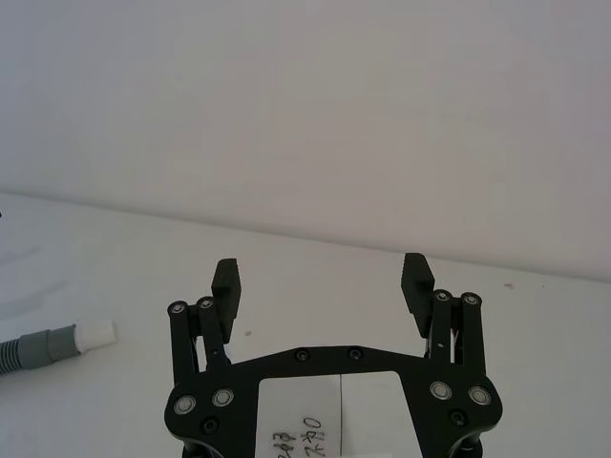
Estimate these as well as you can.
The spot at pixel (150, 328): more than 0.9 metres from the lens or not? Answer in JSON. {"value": false}
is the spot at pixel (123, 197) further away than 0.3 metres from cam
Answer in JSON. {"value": true}
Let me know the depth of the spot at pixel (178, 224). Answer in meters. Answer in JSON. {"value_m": 0.547}
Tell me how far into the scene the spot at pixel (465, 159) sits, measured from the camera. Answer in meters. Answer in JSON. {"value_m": 0.459}
